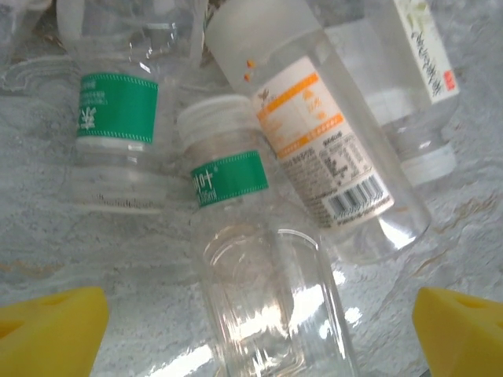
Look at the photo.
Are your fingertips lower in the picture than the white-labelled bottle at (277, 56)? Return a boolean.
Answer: True.
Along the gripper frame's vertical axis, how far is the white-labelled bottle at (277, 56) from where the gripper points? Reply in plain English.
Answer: The gripper's vertical error to the white-labelled bottle at (277, 56), expressed in its own frame, is 6.5 centimetres up.
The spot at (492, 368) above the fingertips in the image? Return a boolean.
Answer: False.
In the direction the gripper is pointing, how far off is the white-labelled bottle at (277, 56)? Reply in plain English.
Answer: Along where the gripper points, the separation between its tips and the white-labelled bottle at (277, 56) is 9.2 centimetres.
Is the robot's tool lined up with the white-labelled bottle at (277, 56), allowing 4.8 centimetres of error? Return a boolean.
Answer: false
